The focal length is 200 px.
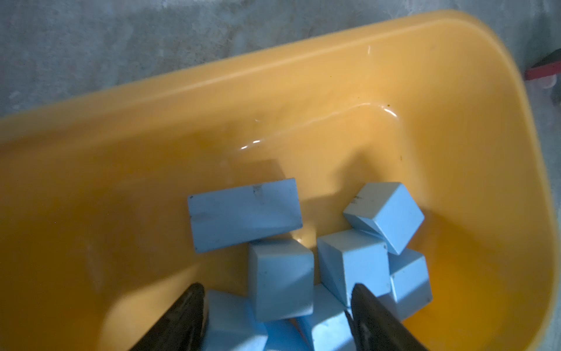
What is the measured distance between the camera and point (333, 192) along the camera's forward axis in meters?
0.14

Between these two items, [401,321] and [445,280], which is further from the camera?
[445,280]

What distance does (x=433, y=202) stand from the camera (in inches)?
6.46

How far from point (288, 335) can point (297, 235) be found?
0.05m

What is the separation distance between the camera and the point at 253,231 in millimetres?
108

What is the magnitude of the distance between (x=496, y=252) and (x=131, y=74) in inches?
10.00

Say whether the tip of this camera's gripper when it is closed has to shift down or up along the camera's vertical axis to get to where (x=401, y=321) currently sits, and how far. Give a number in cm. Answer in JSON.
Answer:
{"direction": "down", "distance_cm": 3.2}

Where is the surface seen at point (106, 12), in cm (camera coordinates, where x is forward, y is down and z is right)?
(11.0, -8.8, -9.6)

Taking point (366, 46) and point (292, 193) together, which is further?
point (292, 193)

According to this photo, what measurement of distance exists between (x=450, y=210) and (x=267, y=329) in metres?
0.16

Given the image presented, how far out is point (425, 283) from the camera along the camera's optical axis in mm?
127

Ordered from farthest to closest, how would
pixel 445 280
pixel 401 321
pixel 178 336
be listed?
pixel 445 280 → pixel 401 321 → pixel 178 336

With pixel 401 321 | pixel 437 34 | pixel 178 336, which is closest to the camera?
pixel 178 336

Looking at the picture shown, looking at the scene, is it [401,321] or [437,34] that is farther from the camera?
[401,321]

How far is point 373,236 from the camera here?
0.13 m

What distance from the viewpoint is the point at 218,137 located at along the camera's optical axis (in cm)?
10.9

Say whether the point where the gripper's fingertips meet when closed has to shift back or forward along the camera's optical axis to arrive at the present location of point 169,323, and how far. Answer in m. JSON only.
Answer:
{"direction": "back", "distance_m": 0.027}

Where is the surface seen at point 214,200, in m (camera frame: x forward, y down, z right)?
(0.104, 0.011, -0.033)

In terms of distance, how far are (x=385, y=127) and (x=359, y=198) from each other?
6.1 centimetres

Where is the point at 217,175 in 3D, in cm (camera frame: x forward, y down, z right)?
(12.1, -0.2, -3.7)

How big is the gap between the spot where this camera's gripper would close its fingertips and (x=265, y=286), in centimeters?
0.7

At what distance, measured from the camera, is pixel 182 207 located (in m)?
0.12

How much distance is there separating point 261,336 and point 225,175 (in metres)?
0.08

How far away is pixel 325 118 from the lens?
140 millimetres

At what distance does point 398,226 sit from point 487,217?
7.3cm

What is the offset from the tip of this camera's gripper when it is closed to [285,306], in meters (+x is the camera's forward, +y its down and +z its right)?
(0.006, 0.011, 0.004)

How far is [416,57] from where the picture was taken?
0.11 metres
